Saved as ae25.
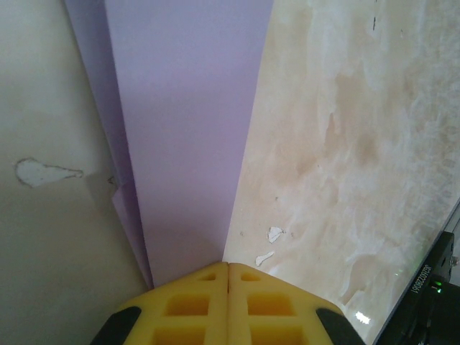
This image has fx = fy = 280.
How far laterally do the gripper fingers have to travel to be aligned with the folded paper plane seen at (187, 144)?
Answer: left 0.4 in
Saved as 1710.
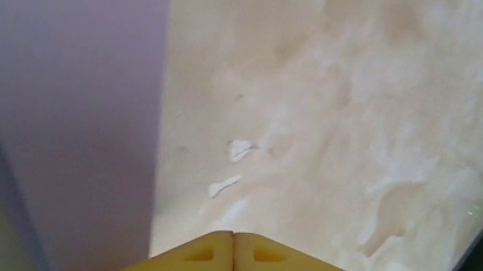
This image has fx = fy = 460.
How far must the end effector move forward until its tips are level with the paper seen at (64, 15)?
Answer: approx. 0.5 in
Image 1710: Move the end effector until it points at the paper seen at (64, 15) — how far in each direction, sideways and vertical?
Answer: left 1.2 in, then up 1.9 in
